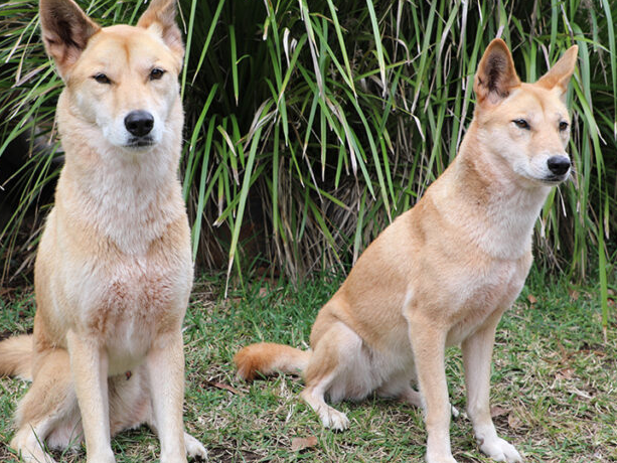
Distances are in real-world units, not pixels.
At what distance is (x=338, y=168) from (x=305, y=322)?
2.71 ft

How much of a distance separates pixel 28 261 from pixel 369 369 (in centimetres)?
220

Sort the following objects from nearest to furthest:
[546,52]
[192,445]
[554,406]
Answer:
[192,445] → [554,406] → [546,52]

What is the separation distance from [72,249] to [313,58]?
5.74ft

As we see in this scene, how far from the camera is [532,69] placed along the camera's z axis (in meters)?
3.86

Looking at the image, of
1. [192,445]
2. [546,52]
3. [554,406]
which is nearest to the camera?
[192,445]

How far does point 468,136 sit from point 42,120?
2.46 meters

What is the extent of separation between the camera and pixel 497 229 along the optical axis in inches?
109

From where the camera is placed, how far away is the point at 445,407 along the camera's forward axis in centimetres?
278

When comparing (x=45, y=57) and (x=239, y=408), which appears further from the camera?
(x=45, y=57)

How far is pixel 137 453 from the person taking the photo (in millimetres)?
2803

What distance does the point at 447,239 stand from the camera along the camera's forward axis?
9.16ft

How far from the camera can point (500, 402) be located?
10.9ft

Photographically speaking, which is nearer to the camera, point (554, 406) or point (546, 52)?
point (554, 406)

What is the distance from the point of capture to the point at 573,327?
12.9 ft

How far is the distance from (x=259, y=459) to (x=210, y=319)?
1.16 metres

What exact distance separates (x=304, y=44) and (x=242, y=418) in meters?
2.01

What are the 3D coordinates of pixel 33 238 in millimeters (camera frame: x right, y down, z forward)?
(-1622, 39, 4256)

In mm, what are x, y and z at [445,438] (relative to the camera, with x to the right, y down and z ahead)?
(506, 768, 2770)

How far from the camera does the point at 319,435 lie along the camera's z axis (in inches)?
115

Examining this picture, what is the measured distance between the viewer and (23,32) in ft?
12.7

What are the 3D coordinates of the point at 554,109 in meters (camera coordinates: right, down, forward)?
(0.92, -0.46, 2.81)
